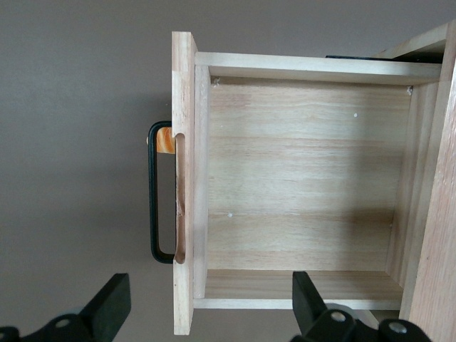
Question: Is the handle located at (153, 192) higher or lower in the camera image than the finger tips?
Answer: higher

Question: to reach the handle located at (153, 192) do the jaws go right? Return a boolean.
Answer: false

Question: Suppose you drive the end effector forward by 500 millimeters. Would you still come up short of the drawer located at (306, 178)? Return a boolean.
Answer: false

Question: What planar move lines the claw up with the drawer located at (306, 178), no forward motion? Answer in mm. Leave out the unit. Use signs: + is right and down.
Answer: (116, -13)

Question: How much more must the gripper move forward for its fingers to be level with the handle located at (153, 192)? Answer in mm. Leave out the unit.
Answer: 154

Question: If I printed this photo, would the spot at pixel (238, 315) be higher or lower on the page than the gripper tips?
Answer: lower

